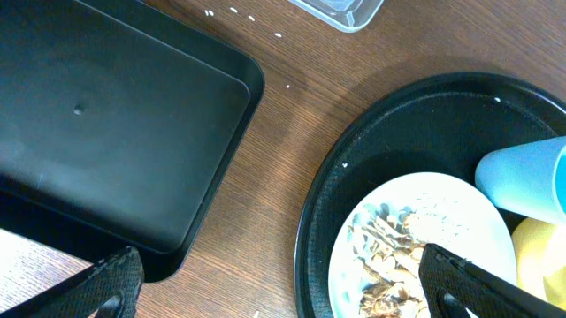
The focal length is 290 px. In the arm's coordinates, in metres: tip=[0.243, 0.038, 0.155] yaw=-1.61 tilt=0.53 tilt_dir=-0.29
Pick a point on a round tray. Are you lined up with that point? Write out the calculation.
Round tray: pixel (399, 115)
Going straight down, the gripper lands at: (255, 207)
Error right in the picture ~ 0.139 m
Error up in the picture ~ 0.090 m
Picture right, in the arm's axes = (cos(yaw), sin(yaw)) = (cos(-1.61), sin(-1.61)) = (-0.039, -0.999)
Picture up, in the arm's axes = (-sin(yaw), cos(yaw)) = (0.999, -0.039)
Move = error right * picture right + error up * picture up = 0.139 * (-0.039, -0.999) + 0.090 * (0.999, -0.039) = (0.084, -0.142) m
New position = tip + move = (0.243, 0.038) + (0.084, -0.142) = (0.327, -0.104) m
Length of the move = sqrt(0.084**2 + (-0.142)**2) = 0.165 m
Lined up (within 0.02 m)? 0.165 >= 0.02, so no
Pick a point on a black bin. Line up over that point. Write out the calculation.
Black bin: pixel (88, 132)
Going straight down, the gripper lands at: (255, 207)
Error right in the picture ~ -0.142 m
Error up in the picture ~ 0.062 m
Picture right, in the arm's axes = (cos(yaw), sin(yaw)) = (cos(-1.61), sin(-1.61)) = (-0.039, -0.999)
Picture up, in the arm's axes = (-sin(yaw), cos(yaw)) = (0.999, -0.039)
Move = error right * picture right + error up * picture up = -0.142 * (-0.039, -0.999) + 0.062 * (0.999, -0.039) = (0.067, 0.139) m
New position = tip + move = (0.243, 0.038) + (0.067, 0.139) = (0.310, 0.177) m
Length of the move = sqrt(0.067**2 + 0.139**2) = 0.154 m
Lined up before moving (within 0.02 m)? 0.154 >= 0.02, so no
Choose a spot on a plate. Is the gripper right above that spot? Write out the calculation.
Plate: pixel (443, 212)
Going straight down, the gripper lands at: (255, 207)
Error right in the picture ~ 0.182 m
Error up in the picture ~ -0.005 m
Picture right, in the arm's axes = (cos(yaw), sin(yaw)) = (cos(-1.61), sin(-1.61)) = (-0.039, -0.999)
Picture up, in the arm's axes = (-sin(yaw), cos(yaw)) = (0.999, -0.039)
Move = error right * picture right + error up * picture up = 0.182 * (-0.039, -0.999) + (-0.005) * (0.999, -0.039) = (-0.012, -0.182) m
New position = tip + move = (0.243, 0.038) + (-0.012, -0.182) = (0.231, -0.144) m
Length of the move = sqrt((-0.012)**2 + (-0.182)**2) = 0.182 m
Lined up (within 0.02 m)? 0.182 >= 0.02, so no
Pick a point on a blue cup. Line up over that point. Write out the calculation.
Blue cup: pixel (526, 177)
Going straight down, the gripper lands at: (255, 207)
Error right in the picture ~ 0.215 m
Error up in the picture ~ 0.030 m
Picture right, in the arm's axes = (cos(yaw), sin(yaw)) = (cos(-1.61), sin(-1.61)) = (-0.039, -0.999)
Picture up, in the arm's axes = (-sin(yaw), cos(yaw)) = (0.999, -0.039)
Move = error right * picture right + error up * picture up = 0.215 * (-0.039, -0.999) + 0.030 * (0.999, -0.039) = (0.022, -0.216) m
New position = tip + move = (0.243, 0.038) + (0.022, -0.216) = (0.265, -0.178) m
Length of the move = sqrt(0.022**2 + (-0.216)**2) = 0.217 m
Lined up before moving (within 0.02 m)? 0.217 >= 0.02, so no
